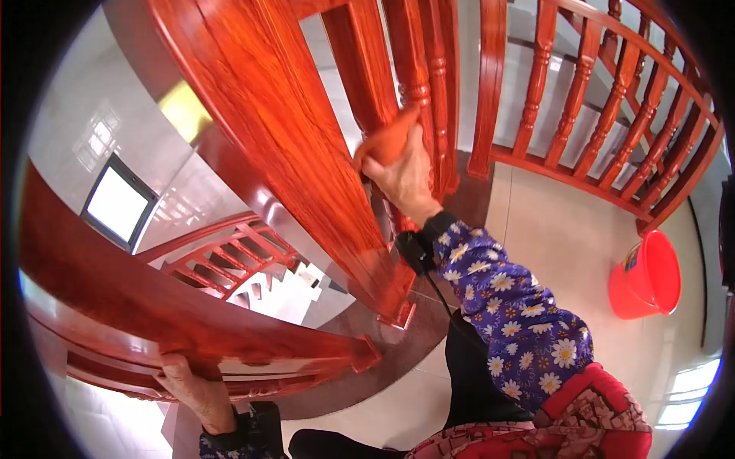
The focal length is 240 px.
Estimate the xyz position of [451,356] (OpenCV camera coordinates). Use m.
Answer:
(0.160, 0.272, 0.458)

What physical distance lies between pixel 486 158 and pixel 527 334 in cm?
81.7

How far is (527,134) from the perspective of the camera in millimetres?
662

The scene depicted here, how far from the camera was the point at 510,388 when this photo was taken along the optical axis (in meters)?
0.183

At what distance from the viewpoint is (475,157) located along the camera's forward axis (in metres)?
0.860

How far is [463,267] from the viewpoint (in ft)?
0.901

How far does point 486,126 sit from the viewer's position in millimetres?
702

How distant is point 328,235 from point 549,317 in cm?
25.3

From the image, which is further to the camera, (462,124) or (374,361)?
(462,124)

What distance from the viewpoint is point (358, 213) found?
22.5 cm

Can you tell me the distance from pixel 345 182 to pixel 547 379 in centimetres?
25.4

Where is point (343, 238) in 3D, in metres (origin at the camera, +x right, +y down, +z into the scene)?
(-0.033, 0.004, 0.211)

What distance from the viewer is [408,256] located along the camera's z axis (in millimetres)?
325

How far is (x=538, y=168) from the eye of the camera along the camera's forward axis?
0.744 metres

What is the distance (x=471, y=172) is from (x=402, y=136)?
0.741 m

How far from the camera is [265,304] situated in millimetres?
1772

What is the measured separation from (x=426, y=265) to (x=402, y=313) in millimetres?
426

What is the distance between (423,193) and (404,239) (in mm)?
68

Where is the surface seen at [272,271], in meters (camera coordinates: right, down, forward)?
(-1.033, 0.356, 2.100)
